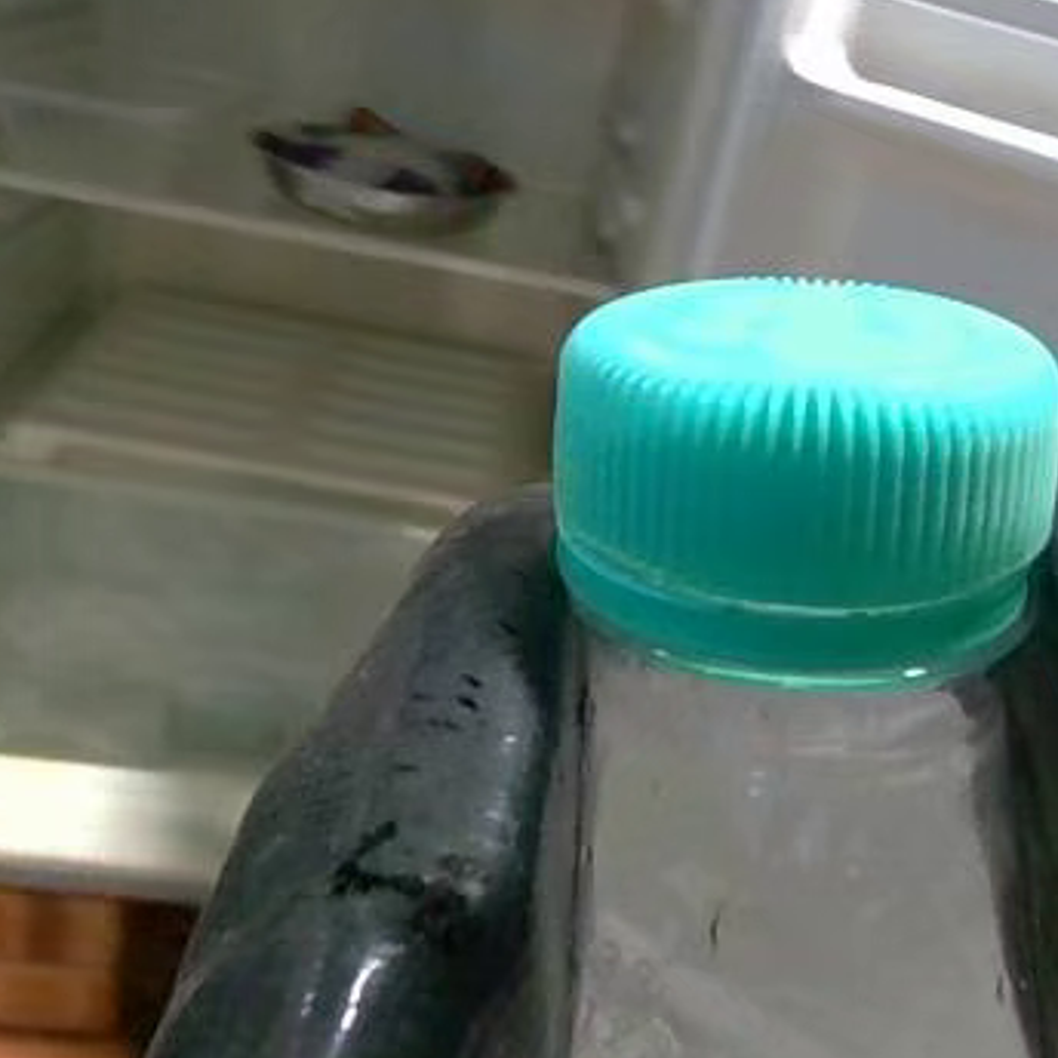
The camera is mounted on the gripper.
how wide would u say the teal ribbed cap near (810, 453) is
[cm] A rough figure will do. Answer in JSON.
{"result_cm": 3}
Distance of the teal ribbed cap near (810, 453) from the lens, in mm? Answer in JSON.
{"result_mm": 65}
